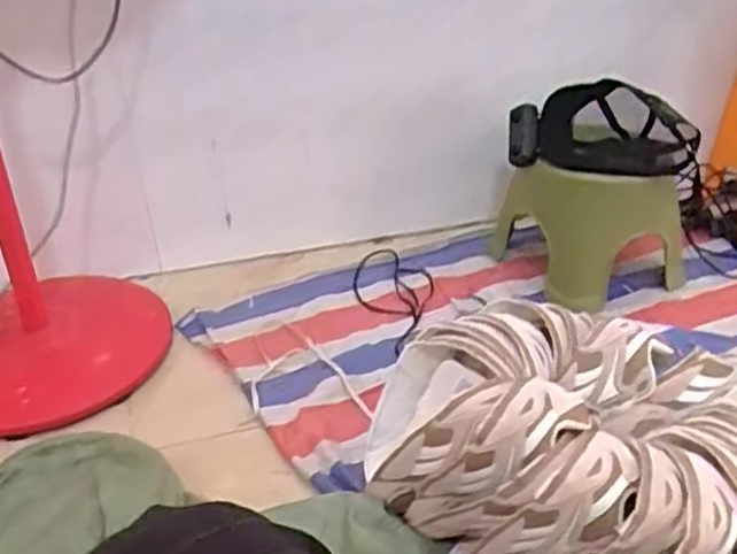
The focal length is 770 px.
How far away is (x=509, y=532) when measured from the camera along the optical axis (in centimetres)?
79.0

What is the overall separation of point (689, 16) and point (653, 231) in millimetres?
462

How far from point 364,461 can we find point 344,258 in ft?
2.132

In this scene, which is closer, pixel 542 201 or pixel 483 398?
pixel 483 398

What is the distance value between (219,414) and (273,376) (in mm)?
118

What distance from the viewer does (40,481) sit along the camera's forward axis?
111.4 centimetres

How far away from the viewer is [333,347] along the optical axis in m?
1.361

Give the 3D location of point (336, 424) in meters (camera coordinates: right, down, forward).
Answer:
(-0.047, 0.220, 1.154)

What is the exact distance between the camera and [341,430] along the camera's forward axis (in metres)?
1.142

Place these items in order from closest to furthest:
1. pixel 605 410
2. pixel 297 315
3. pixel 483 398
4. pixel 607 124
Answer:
pixel 483 398 < pixel 605 410 < pixel 607 124 < pixel 297 315

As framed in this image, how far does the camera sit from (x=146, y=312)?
5.108 feet

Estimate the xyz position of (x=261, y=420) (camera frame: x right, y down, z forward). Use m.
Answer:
(-0.165, 0.219, 1.186)

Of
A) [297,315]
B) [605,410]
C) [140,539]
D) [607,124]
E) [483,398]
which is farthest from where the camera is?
[297,315]

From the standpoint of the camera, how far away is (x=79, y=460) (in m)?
1.130

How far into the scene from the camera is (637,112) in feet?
4.230

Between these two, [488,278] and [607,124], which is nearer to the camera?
[607,124]

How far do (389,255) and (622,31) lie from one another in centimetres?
63.0

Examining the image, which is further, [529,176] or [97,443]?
[529,176]

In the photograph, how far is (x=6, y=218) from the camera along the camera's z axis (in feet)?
5.218

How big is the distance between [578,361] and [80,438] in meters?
0.734

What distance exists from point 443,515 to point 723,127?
1198 millimetres

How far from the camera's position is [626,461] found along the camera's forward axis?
79.0 cm

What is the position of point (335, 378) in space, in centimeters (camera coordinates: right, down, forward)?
(-5.3, 16.4, 125.2)
